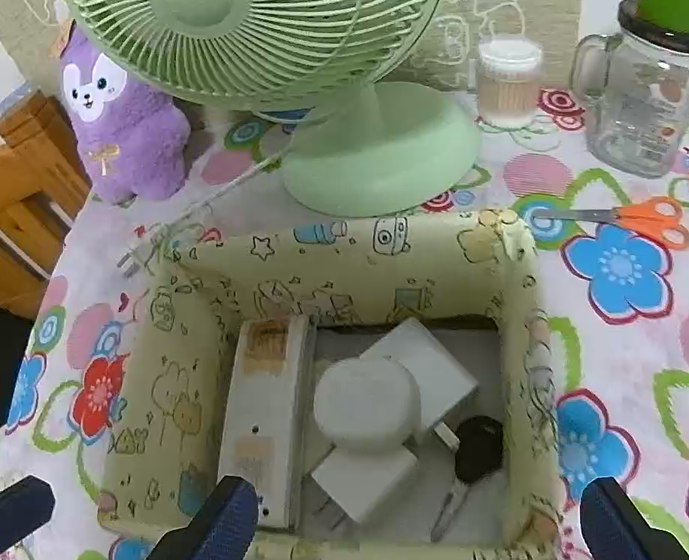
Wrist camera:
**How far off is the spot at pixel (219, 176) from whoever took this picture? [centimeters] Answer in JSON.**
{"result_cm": 44.4}

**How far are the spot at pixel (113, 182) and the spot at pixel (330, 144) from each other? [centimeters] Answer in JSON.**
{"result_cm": 22.9}

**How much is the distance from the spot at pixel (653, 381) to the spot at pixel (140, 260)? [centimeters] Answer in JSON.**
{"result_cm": 41.8}

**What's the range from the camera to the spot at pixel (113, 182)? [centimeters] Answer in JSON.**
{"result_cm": 42.9}

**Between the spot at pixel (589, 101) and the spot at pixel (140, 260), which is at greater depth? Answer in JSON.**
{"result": "spot at pixel (140, 260)"}

